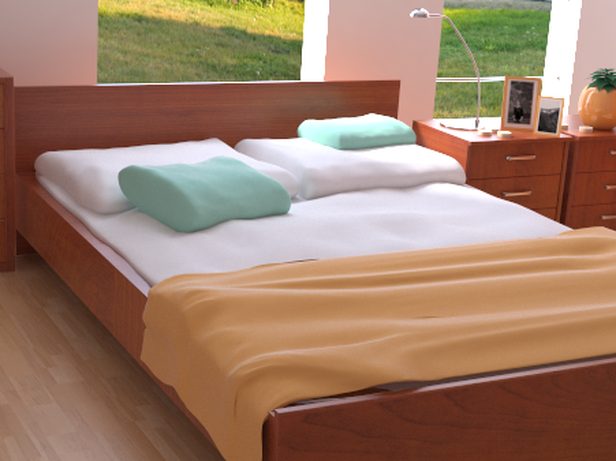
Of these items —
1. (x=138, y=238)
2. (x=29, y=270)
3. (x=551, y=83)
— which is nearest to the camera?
(x=138, y=238)

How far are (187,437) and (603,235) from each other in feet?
4.45

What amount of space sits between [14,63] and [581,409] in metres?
2.35

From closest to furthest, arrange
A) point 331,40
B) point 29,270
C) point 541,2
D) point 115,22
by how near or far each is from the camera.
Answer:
point 29,270
point 331,40
point 115,22
point 541,2

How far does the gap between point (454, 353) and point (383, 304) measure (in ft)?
0.91

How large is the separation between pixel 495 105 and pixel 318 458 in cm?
503

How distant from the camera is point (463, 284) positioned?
2891 millimetres

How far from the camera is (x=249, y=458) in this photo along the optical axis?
2.33 metres

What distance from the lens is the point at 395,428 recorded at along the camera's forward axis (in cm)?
237

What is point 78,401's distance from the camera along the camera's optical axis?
293cm

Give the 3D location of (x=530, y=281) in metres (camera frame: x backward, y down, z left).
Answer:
(-2.95, 0.12, -0.54)

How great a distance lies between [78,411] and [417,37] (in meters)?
2.43

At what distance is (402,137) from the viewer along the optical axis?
412cm

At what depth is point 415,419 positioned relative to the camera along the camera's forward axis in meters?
2.39

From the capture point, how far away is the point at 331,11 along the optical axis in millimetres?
4550

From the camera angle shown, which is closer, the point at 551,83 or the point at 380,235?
the point at 380,235

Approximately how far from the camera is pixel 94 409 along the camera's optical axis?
9.47ft

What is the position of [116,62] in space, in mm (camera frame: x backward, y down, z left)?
(-6407, -892, 1012)

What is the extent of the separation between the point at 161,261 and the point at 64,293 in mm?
745

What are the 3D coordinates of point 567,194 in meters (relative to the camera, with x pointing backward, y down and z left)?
(-4.41, -0.13, -0.94)

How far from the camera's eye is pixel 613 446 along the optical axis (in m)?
2.66

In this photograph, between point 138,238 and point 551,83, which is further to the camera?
point 551,83

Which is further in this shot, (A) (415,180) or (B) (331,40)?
(B) (331,40)
